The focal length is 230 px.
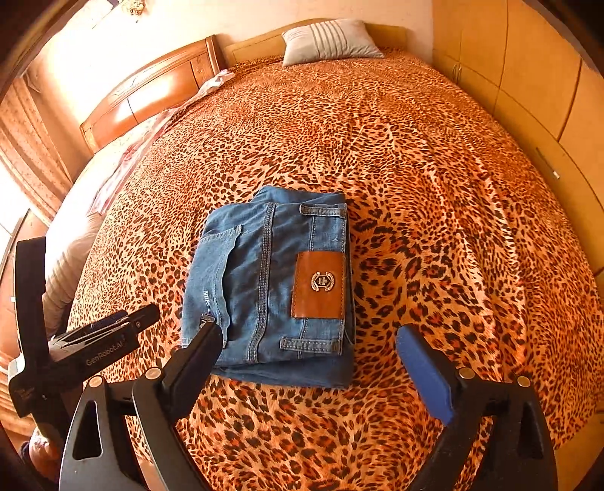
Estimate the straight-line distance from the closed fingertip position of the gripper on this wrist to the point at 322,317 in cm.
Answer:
8.4

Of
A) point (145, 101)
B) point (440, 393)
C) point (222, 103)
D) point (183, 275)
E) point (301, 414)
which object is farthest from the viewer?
point (145, 101)

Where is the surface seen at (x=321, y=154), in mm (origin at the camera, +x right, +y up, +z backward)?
(28, 182, -386)

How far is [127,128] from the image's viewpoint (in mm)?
1279

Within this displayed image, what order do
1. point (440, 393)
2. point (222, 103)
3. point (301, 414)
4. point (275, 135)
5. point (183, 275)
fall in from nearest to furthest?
1. point (440, 393)
2. point (301, 414)
3. point (183, 275)
4. point (275, 135)
5. point (222, 103)

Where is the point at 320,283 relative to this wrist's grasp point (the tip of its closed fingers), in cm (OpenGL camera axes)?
(1.4, 1.1, -9.8)

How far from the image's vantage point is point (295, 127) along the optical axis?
0.453 m

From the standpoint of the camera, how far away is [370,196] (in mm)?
317

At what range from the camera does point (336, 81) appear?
0.578 metres

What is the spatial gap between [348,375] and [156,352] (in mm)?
259

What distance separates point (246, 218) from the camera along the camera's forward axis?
278mm

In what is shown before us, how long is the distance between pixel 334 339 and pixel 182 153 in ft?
1.931

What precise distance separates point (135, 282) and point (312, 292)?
322 mm

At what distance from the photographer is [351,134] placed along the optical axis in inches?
16.03

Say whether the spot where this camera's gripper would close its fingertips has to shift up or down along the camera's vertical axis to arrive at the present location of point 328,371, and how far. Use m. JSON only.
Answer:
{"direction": "down", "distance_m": 0.069}

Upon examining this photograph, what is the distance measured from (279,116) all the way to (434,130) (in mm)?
362

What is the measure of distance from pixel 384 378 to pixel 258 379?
0.130 m

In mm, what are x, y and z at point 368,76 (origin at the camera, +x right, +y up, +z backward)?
(210, 603, -581)

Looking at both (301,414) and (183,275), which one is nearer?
(301,414)

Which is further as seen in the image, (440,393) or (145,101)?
(145,101)

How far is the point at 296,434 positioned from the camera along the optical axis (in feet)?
0.621

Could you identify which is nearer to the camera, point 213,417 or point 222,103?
point 213,417

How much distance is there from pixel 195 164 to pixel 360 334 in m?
0.483

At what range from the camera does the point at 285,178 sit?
371 mm

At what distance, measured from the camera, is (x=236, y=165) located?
42.2 centimetres

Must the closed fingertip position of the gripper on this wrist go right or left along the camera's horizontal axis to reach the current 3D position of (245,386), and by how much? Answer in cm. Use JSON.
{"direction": "left", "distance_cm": 6.8}

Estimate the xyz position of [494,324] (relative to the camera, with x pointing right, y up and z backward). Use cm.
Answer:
(22.1, -7.8, -19.5)
